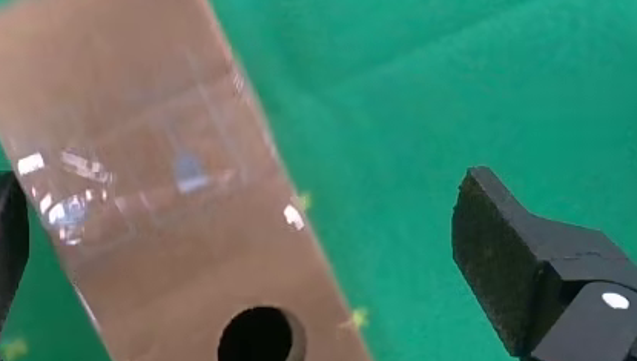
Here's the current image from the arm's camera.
how far away is the point at (343, 34) from the camera in this shot
approximately 38.4 centimeters
how far away is the point at (315, 11) from the camera in this shot
approximately 37.7 centimeters
how far away is the point at (554, 182) from the camera in this shot
approximately 44.5 centimeters
how far away is the point at (571, 54) from the camera in this shot
approximately 43.3 centimeters
how far away is the point at (580, 40) from the camera in this shot
approximately 43.4 centimeters
how far away is the point at (323, 215) from the camera in this shot
approximately 40.0 centimeters
The point at (402, 92) closer than 61 centimeters to the lens?
yes
Tell me how far it is between the point at (402, 92) and the point at (315, 11).
approximately 7.1 centimeters
